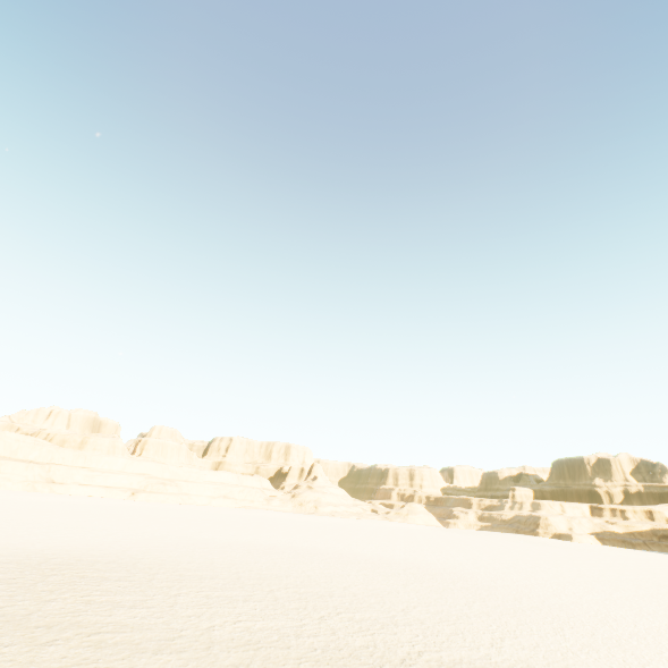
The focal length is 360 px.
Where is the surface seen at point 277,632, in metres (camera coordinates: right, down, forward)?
(-1.60, 8.41, 10.24)

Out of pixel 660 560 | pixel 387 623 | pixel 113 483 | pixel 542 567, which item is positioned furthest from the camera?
pixel 113 483

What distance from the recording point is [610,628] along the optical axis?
14037 mm

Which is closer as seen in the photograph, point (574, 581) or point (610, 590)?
point (610, 590)

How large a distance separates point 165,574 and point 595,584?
27.5 m

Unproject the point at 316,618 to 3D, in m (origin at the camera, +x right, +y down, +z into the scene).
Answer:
(-0.55, 9.23, 11.77)

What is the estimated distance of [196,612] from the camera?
11176 mm

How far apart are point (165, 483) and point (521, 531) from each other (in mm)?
77862

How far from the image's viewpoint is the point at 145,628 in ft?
31.4

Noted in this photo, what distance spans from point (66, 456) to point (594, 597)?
87582 millimetres

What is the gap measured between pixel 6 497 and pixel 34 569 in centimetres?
4909

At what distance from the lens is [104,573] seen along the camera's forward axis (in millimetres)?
14861

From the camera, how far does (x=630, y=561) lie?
46.6 m

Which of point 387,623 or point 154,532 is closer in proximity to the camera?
point 387,623

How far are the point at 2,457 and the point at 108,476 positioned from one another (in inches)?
698

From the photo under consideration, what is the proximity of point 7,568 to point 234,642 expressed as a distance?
1128cm

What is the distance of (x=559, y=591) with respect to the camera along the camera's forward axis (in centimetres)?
2091

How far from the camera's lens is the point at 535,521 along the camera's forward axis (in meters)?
78.4

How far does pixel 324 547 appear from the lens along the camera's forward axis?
3067cm

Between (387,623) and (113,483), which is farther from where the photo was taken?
(113,483)

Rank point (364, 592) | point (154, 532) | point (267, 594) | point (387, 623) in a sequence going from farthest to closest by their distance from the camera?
point (154, 532), point (364, 592), point (267, 594), point (387, 623)

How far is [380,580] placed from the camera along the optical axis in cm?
1906

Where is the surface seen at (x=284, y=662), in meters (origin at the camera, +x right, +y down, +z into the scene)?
(-1.15, 7.59, 8.39)
